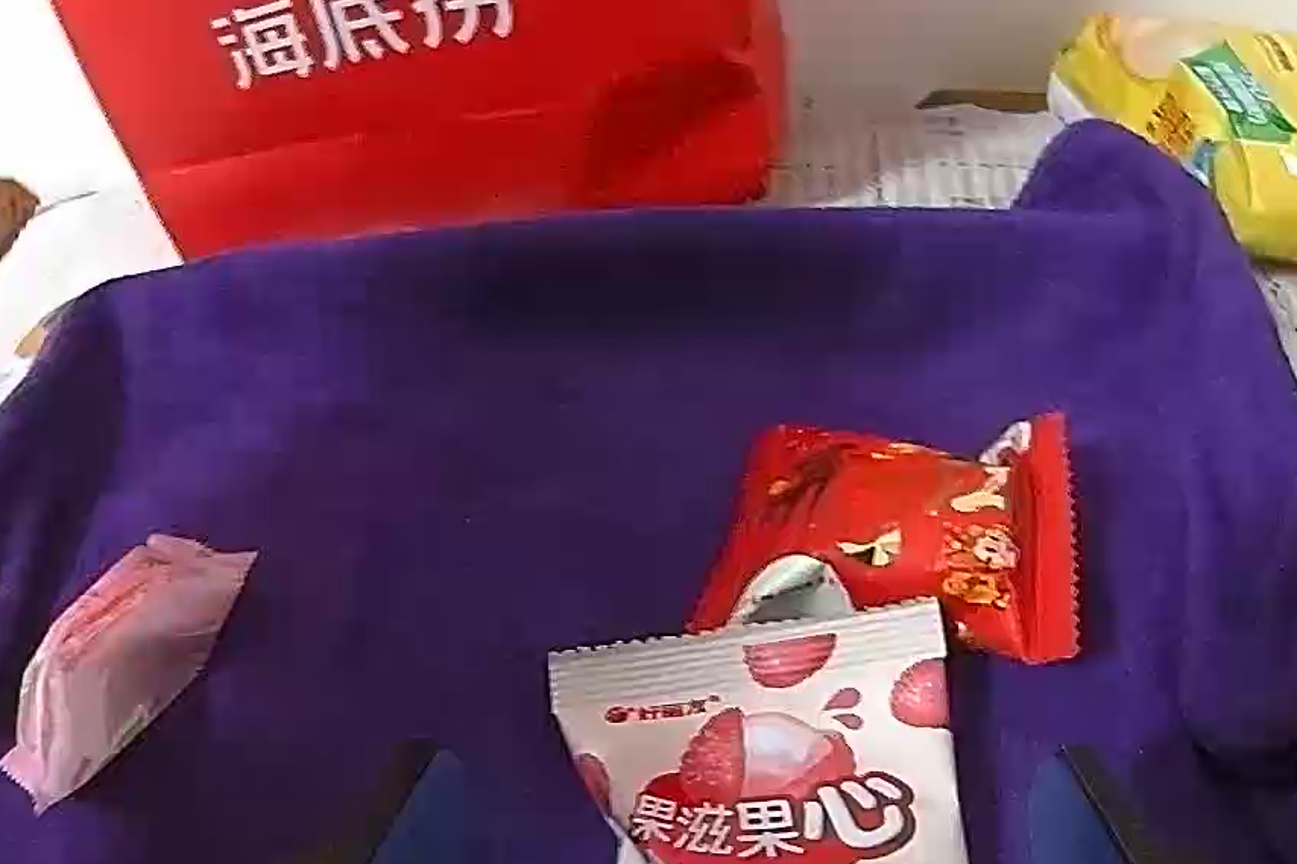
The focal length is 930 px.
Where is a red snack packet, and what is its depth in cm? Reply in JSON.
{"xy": [907, 535], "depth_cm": 16.1}
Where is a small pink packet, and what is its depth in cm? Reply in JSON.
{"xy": [125, 664], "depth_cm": 16.2}
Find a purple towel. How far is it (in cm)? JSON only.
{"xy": [504, 421], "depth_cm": 22.2}
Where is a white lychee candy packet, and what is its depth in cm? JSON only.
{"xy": [785, 846], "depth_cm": 13.3}
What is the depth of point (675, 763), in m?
0.14
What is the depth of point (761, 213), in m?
0.22
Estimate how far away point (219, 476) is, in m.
0.22
